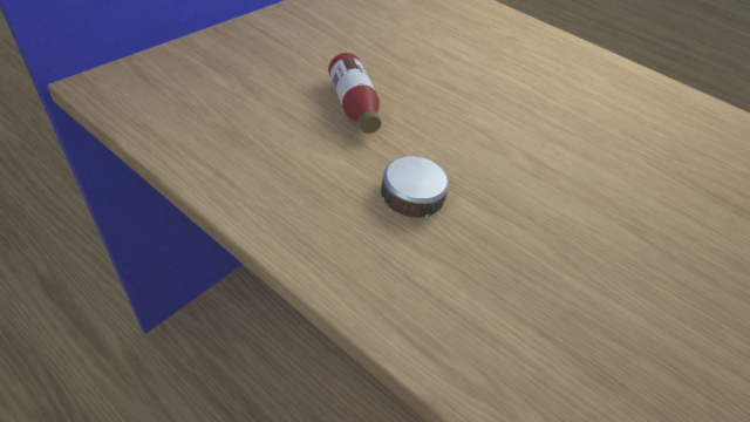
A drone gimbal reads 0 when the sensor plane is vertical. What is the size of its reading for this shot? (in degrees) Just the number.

47

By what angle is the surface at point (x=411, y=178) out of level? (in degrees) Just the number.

0

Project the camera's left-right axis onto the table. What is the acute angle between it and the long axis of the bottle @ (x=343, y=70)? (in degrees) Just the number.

73

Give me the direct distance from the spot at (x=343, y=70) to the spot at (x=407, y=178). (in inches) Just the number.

9.0

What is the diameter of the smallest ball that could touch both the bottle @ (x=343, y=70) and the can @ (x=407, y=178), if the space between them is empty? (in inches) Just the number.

3.0

